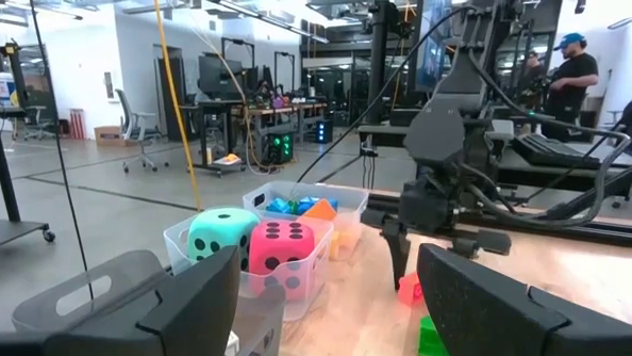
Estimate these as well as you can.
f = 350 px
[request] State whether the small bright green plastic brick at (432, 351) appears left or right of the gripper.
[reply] Right
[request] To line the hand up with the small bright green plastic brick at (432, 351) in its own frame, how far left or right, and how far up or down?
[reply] Right 0.129 meters and down 0.211 meters
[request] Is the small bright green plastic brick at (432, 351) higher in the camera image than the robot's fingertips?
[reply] No
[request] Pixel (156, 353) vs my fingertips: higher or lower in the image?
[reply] Lower
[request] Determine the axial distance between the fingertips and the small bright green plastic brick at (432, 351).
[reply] 0.176 meters
